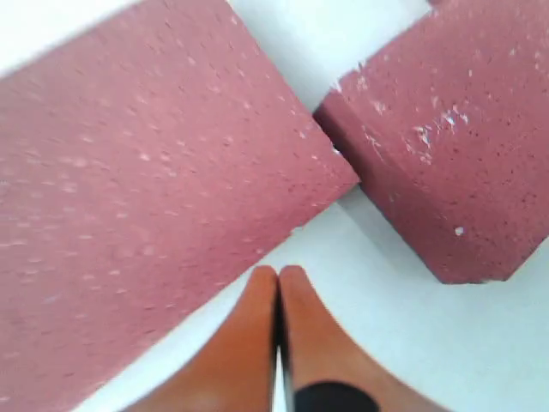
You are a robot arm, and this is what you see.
the speckled brick seen at <441, 120> vertical alignment error from the gripper's centerline, hand camera (cm; count down as positive): -3.0
the speckled brick seen at <441, 120> along-axis offset from the fingertips (cm): 10.1
